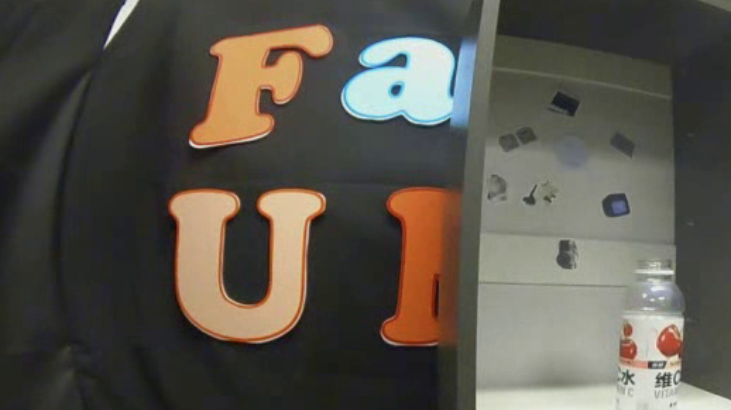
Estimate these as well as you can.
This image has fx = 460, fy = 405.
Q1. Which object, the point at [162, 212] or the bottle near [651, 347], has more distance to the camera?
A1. The point at [162, 212].

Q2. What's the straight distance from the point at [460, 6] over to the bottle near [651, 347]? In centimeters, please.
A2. About 95.2 cm.

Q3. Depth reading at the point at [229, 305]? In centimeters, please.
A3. About 83.9 cm.

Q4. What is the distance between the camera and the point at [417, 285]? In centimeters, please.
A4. About 77.7 cm.

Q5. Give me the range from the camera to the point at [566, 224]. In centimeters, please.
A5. About 63.2 cm.

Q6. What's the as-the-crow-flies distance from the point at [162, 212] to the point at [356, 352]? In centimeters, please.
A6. About 53.2 cm.

